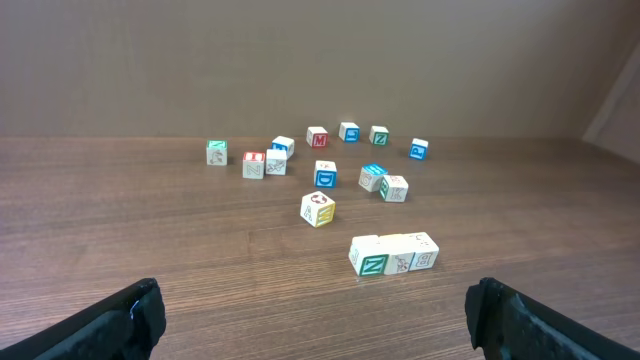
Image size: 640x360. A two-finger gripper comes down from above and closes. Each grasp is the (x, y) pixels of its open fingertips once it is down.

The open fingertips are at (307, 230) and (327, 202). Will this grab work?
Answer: Yes

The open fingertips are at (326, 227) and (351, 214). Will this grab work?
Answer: No

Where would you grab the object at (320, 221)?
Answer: [[297, 204], [334, 228]]

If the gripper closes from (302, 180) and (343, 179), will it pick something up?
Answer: Yes

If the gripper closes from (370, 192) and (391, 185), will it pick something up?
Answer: Yes

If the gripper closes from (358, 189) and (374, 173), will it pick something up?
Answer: Yes

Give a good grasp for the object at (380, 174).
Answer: [[356, 178], [405, 203]]

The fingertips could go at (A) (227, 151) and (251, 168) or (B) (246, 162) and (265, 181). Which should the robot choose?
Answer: B

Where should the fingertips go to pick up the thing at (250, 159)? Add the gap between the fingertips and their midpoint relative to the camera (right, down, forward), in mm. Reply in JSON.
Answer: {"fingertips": [[237, 163], [267, 181]], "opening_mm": 70, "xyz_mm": [-103, -13, 487]}

